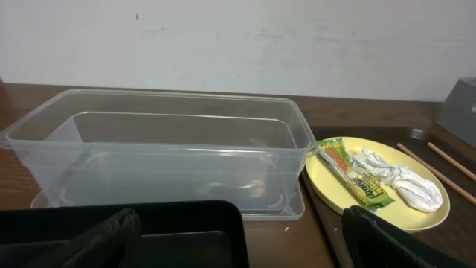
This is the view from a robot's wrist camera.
Which horizontal direction must the plate at (413,220) itself travel to be centred in the picture?
Answer: Left
fingertips to the left of the black tray at (450,237)? Write 1 for yes and 0 for no.
Answer: 1
Would a 9.6 centimetres advance of the gripper push its fingertips past the spot where they're even with the black tray at (450,237)? Write 1 for yes and 0 for no.
Answer: 0
